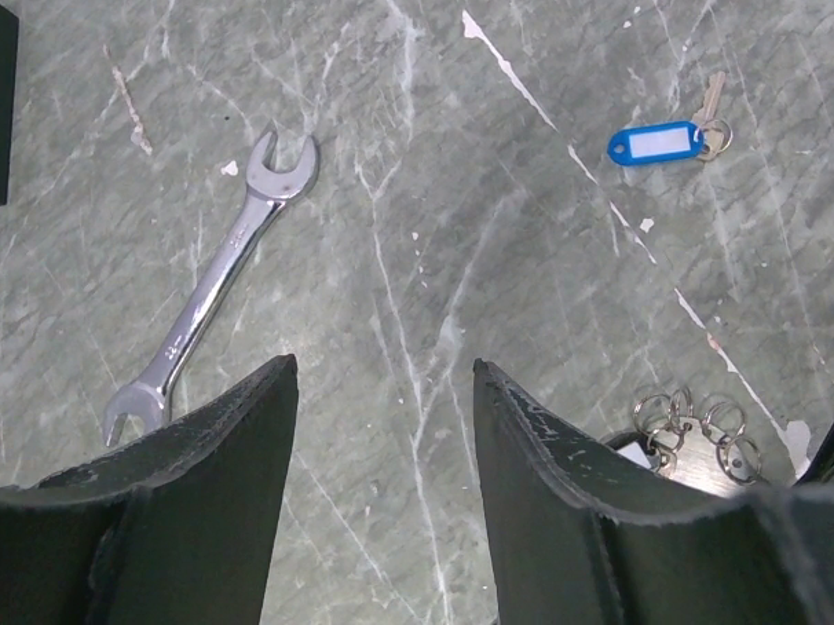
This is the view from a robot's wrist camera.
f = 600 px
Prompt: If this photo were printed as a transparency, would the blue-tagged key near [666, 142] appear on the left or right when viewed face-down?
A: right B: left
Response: B

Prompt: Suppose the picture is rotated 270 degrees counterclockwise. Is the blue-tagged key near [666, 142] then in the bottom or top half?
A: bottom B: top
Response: A

